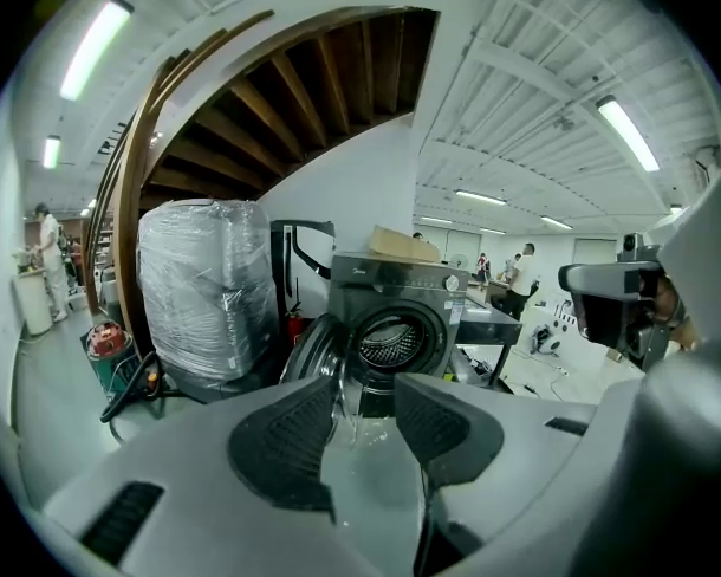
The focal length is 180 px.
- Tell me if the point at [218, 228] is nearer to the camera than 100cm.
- Yes
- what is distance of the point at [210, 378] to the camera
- 64.8cm
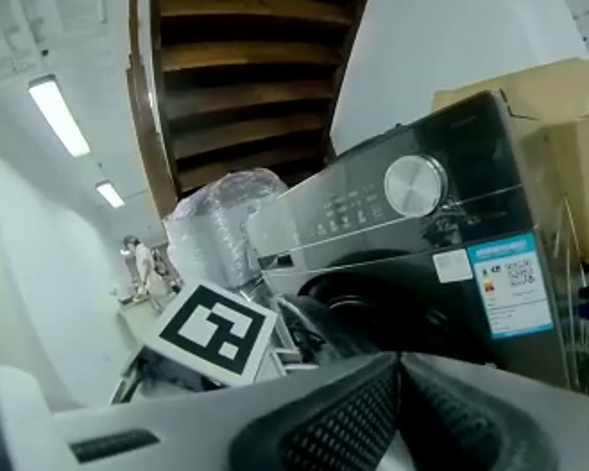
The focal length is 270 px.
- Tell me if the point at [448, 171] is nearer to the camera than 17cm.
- No
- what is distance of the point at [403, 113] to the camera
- 152.5cm
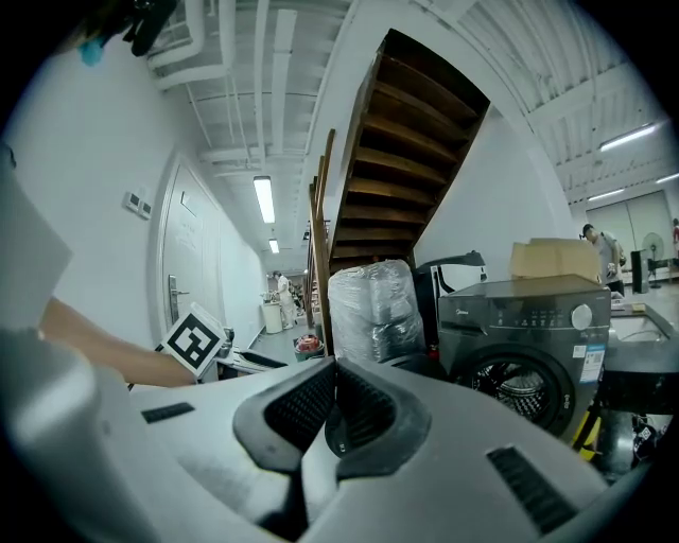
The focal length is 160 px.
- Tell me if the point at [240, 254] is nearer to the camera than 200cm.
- No
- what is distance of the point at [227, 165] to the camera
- 134.3cm
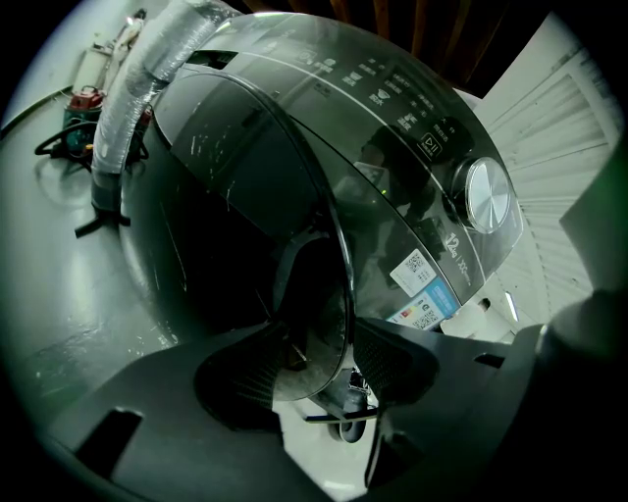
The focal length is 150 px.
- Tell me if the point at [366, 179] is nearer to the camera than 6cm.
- No
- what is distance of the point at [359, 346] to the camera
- 8.0cm
